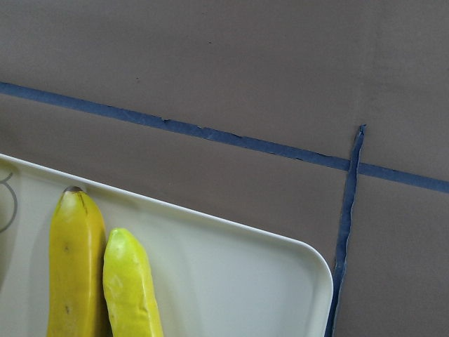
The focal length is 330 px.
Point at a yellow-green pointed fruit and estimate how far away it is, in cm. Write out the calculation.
Pixel: (128, 287)
Edges: (104, 289), (151, 280)
Apparent span = √((151 − 104)² + (289 − 280)²) = 48 px
Real span ≈ 3.2 cm
Depth = focal length × real span / apparent span = 330 × 3.2 / 48 = 22.0 cm
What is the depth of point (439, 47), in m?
0.301
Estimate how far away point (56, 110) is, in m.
0.270
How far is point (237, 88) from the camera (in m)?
0.283
